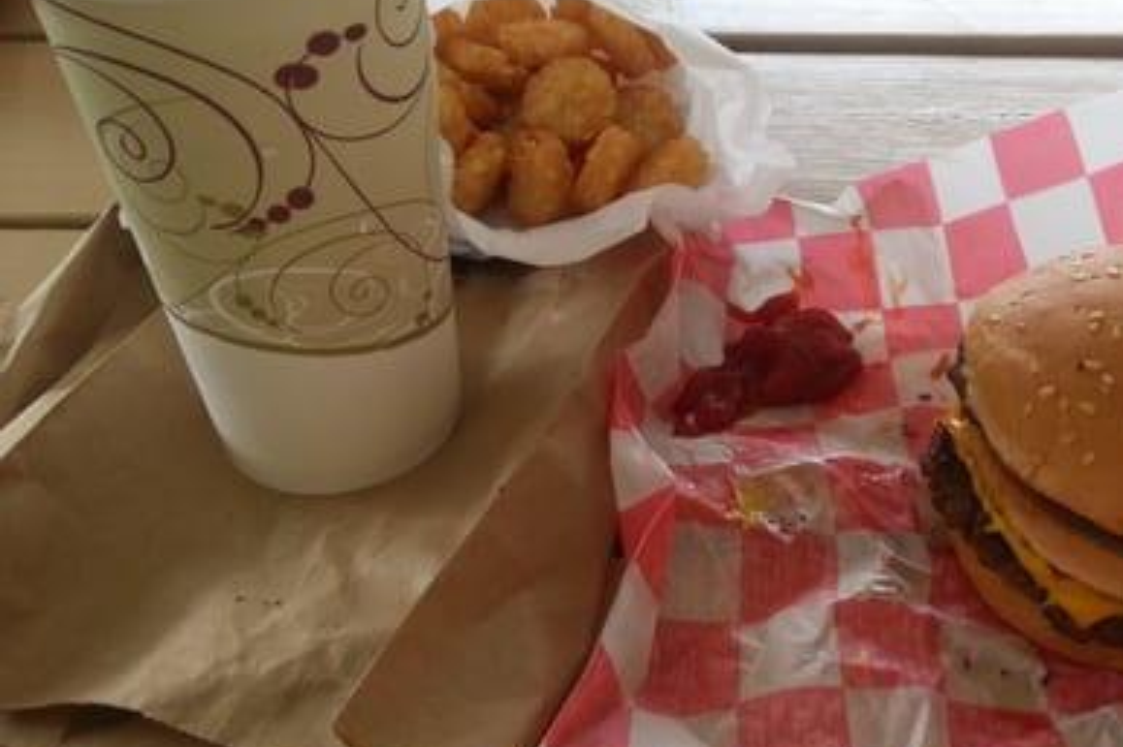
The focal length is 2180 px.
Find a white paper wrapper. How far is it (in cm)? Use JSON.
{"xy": [693, 85], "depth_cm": 68.6}
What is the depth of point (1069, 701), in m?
0.587
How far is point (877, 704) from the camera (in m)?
0.581
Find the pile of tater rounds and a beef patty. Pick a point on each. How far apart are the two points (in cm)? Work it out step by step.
Pile of tater rounds: at (557, 108), depth ≈ 63.7 cm
Beef patty: at (1112, 629), depth ≈ 58.3 cm
Offset in the image plane ≈ 21.2 cm
Depth offset = 63.7 - 58.3 = 5.4 cm
Total distance = √(offset in the image plane² + depth offset²) = √(21.2² + 5.4²) = 21.9 cm
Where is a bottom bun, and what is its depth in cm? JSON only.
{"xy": [1048, 632], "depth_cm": 59.2}
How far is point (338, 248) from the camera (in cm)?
53.9
